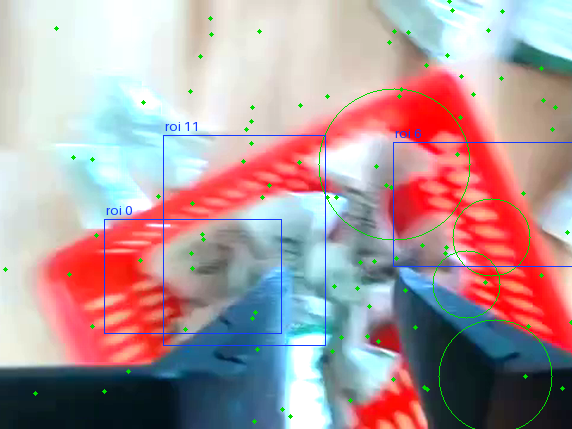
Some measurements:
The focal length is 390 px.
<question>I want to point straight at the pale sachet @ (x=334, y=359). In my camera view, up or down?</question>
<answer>Down</answer>
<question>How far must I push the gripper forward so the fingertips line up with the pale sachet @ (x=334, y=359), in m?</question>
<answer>0.022m</answer>
